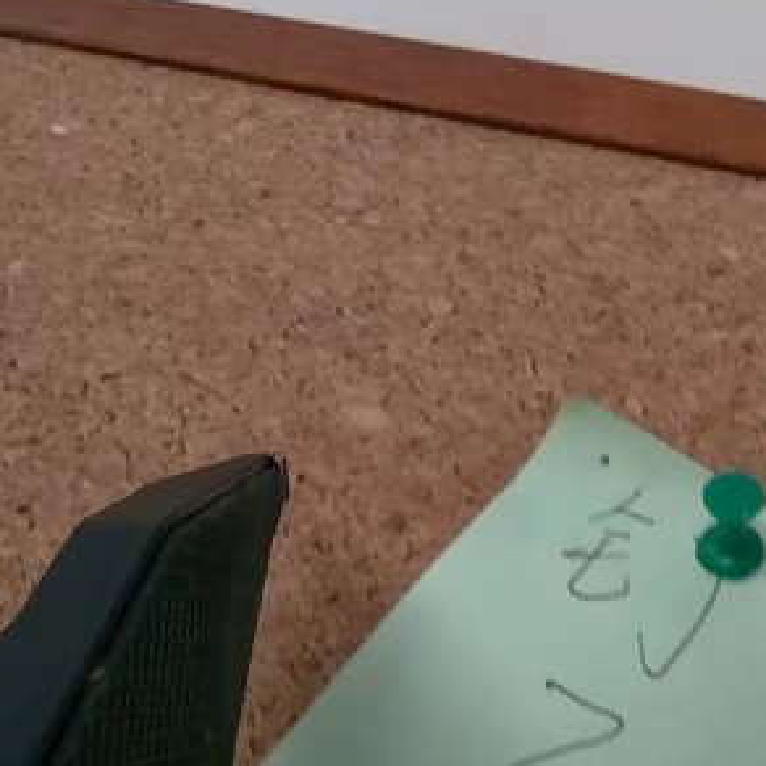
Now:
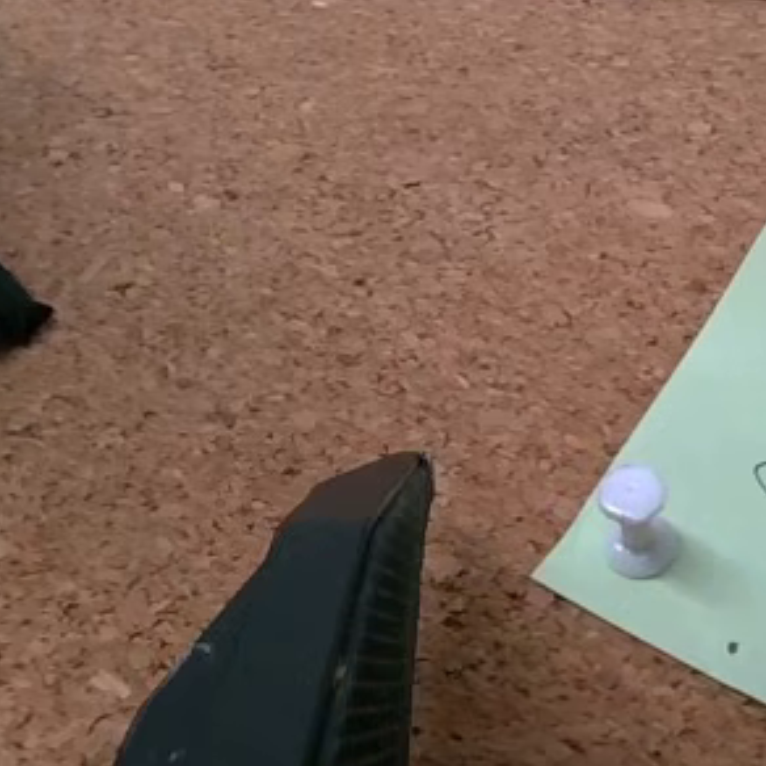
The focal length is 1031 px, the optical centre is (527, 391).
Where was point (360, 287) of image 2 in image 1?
[23, 515]
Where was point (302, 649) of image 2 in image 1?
on the gripper
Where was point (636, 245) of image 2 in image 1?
[339, 464]
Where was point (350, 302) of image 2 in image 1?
[7, 537]
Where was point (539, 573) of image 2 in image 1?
out of view
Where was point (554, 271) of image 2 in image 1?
hidden
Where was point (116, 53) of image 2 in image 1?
out of view
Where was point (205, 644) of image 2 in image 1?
on the gripper
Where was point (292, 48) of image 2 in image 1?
[16, 188]
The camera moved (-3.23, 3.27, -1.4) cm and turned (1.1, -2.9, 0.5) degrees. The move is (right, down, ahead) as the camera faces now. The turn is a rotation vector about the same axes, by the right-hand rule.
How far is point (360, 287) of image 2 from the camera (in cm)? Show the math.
Match in image 1: (23, 515)
Lens distortion: small
Corrected for the turn = (23, 515) rotated by (-1.1, 2.9, -0.5) degrees = (86, 536)
Shift in x = 86 − 360 = -274 px
Pixels from centre = 86 − 527 = -441 px
Depth = (focal length × move right − pixels from centre × move ahead) ÷ shift = (1031 × (-3.23) − (-441) × (-1.4)) ÷ (-274) = (-3330.13 − 617.4) ÷ (-274) = -3947.53 ÷ (-274) = 14.4 cm
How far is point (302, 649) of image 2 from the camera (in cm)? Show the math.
Match in image 1: it moves with the camera, so can't triangulate
Depth ≈ 6.9 cm
